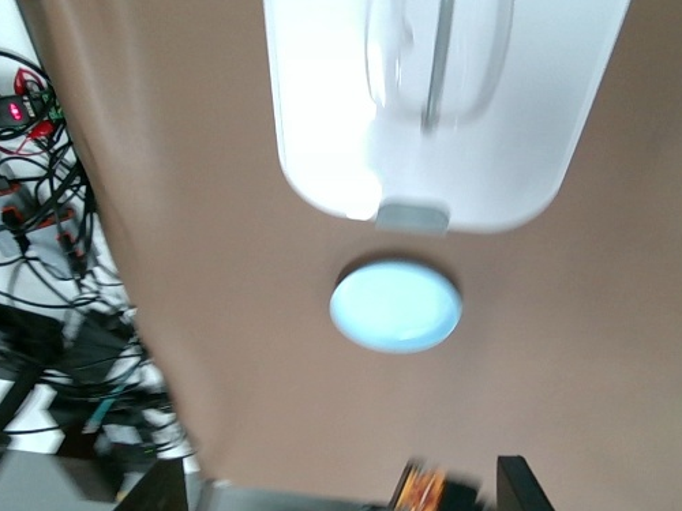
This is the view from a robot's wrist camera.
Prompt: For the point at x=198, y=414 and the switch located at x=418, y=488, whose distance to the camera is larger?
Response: My answer is the point at x=198, y=414.

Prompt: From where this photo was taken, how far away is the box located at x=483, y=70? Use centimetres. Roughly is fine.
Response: Looks like 38 cm.

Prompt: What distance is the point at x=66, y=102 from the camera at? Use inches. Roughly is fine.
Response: 25 in or so.

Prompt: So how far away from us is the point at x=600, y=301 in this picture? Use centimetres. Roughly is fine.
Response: I'd say 72 cm.

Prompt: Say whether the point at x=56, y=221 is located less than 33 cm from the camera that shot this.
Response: no

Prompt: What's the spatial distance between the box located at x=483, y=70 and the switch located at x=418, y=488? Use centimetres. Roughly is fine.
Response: Close to 28 cm.

